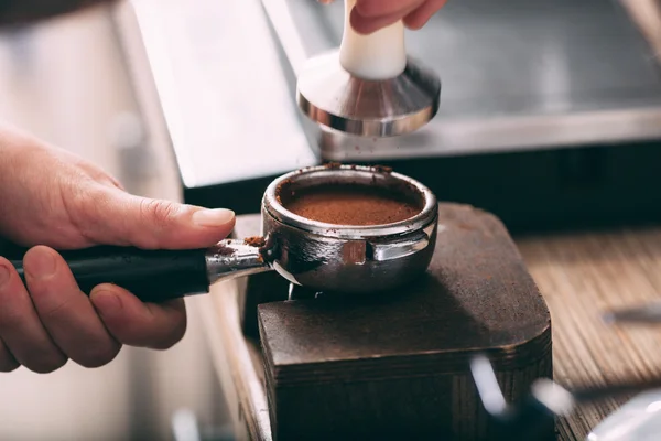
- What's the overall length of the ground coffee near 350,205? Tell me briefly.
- About 5.8 cm, I think.
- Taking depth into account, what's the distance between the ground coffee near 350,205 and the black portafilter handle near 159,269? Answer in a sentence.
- The distance is about 8.4 cm.
